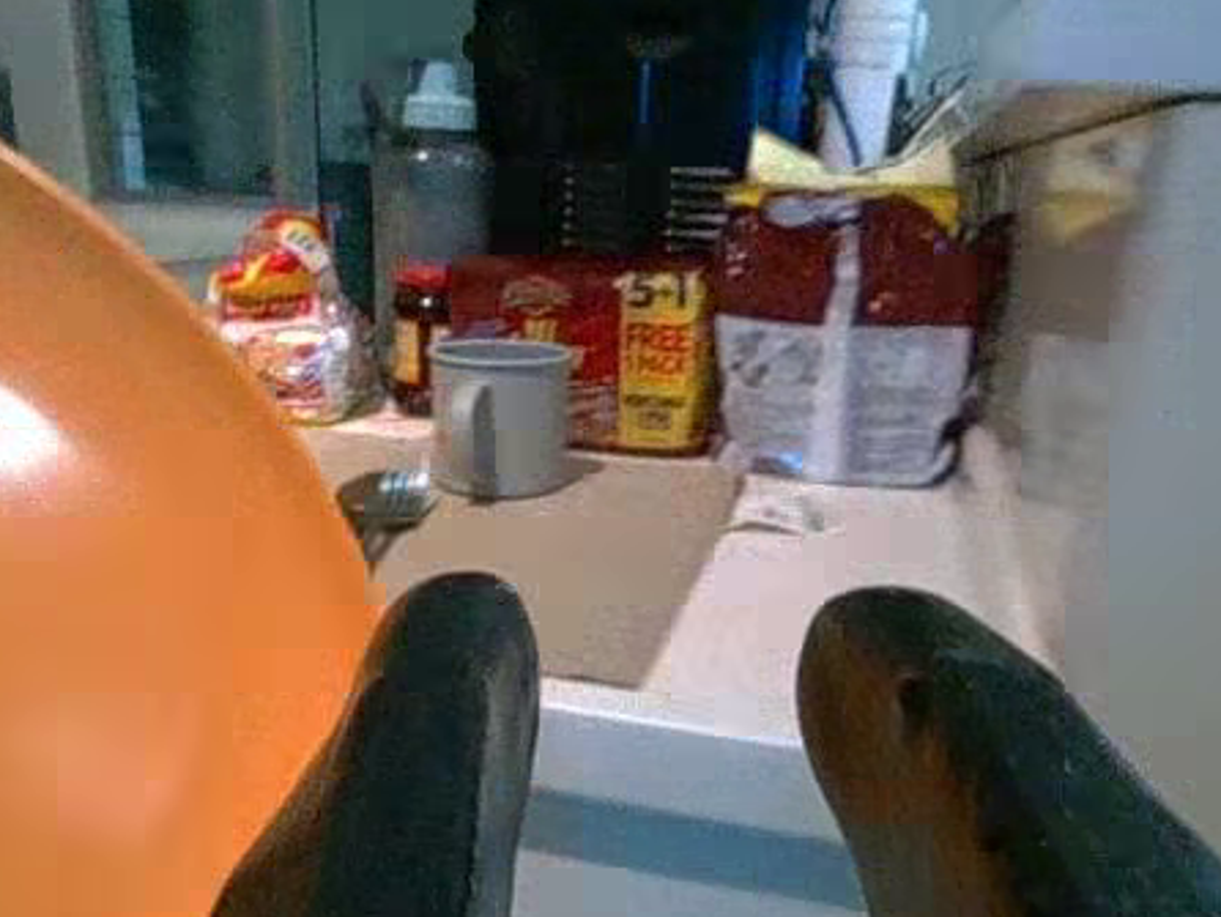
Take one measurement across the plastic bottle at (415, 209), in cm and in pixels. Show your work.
Actual size ≈ 8.8 cm
Opposite edges: (373, 209), (488, 209)
Apparent size = 488 − 373 = 115 px
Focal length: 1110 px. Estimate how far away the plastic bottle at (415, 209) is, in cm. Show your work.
Distance = focal length × actual size ÷ apparent size = 1110 × 8.8 ÷ 115 = 84.9 cm
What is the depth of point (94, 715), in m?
0.229
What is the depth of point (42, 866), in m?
0.214
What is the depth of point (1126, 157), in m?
0.296
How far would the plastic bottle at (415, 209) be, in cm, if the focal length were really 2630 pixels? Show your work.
Distance = focal length × actual size ÷ apparent size = 2630 × 8.8 ÷ 115 = 201.3 cm
